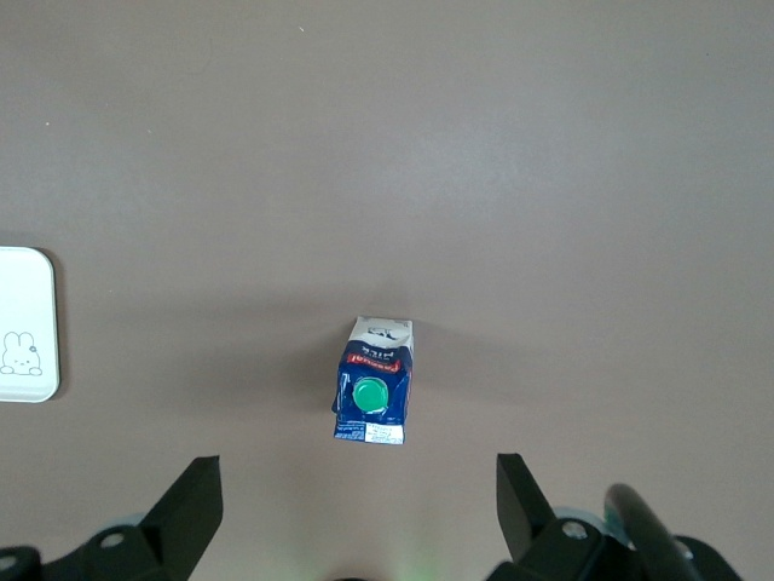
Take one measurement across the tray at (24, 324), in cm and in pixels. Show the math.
Real size ≈ 22.2 cm
Opposite edges: (30, 248), (30, 402)
Size in pixels = 402 − 248 = 154 px
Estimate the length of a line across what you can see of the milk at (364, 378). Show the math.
Real size ≈ 7.0 cm
Opposite edges: (338, 375), (409, 384)
Size in pixels = √((409 − 338)² + (384 − 375)²) = 72 px
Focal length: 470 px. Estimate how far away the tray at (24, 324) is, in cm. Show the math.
Distance = focal length × real size ÷ size in pixels = 470 × 22.2 ÷ 154 = 67.8 cm
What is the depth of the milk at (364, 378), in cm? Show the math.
Distance = focal length × real size ÷ size in pixels = 470 × 7.0 ÷ 72 = 45.7 cm
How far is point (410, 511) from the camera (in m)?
0.68
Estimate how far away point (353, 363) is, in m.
0.47
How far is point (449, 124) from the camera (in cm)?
59.8
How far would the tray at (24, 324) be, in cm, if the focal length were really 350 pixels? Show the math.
Distance = focal length × real size ÷ size in pixels = 350 × 22.2 ÷ 154 = 50.5 cm
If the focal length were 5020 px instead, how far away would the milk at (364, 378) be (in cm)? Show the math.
Distance = focal length × real size ÷ size in pixels = 5020 × 7.0 ÷ 72 = 488.1 cm
